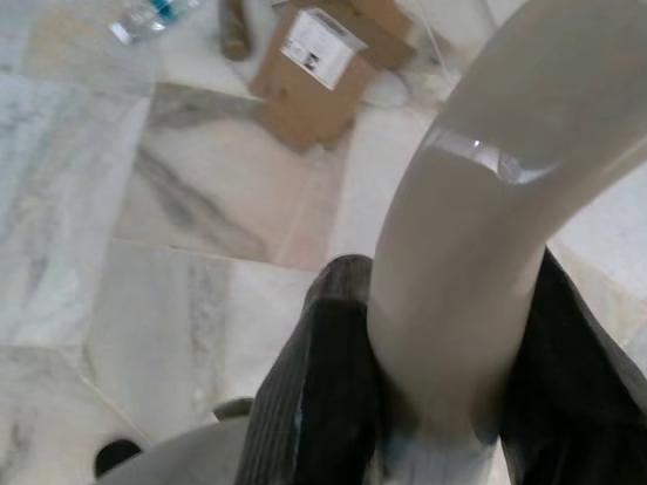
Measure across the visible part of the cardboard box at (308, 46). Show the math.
True span ~ 15.7 cm
Endpoints: (280, 22), (362, 92)
Span in the image = sqrt((362 - 280)**2 + (92 - 22)**2) = 108 px
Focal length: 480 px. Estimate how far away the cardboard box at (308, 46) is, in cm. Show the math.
Distance from the camera = focal length * true span / span in the image = 480 * 15.7 / 108 = 69.8 cm
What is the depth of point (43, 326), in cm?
69.4
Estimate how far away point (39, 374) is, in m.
0.683
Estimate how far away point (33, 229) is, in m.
0.719
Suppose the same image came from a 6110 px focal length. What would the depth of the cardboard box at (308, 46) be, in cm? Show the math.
Distance from the camera = focal length * true span / span in the image = 6110 * 15.7 / 108 = 888.2 cm
